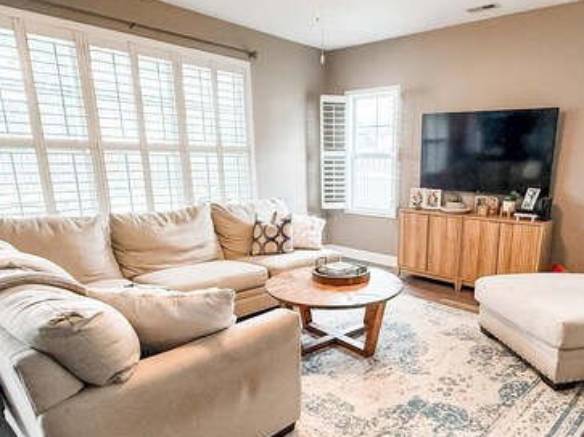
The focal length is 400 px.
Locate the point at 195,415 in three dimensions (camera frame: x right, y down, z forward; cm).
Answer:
(-33, 73, 149)

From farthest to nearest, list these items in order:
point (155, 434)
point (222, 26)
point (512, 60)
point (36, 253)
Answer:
point (222, 26) > point (512, 60) > point (36, 253) > point (155, 434)

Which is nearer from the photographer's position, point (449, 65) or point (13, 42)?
point (13, 42)

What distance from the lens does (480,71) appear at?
12.8 ft

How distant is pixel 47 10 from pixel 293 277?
2674 millimetres

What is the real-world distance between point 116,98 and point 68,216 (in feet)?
3.58

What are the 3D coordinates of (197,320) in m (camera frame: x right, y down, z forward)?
(-0.33, 0.39, 1.55)

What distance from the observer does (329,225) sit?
5.71 metres

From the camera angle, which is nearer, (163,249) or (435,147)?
(163,249)

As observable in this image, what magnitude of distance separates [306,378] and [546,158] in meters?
2.85

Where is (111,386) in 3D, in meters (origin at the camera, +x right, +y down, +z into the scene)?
(-0.54, 0.53, 1.34)

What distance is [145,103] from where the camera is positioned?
4058mm

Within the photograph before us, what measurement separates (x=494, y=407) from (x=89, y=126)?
12.1 ft

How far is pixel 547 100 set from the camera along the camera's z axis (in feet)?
11.2

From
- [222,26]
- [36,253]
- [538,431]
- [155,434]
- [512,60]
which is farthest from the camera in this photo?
[222,26]

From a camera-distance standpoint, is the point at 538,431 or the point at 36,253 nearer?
the point at 538,431

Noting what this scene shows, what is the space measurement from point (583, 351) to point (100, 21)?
4267mm

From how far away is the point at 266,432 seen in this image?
1742mm

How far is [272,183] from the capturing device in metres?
5.02

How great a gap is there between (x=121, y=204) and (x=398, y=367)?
112 inches

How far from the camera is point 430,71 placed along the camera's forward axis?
4.32m

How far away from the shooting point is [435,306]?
3396 mm

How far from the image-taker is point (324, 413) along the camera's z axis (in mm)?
1999
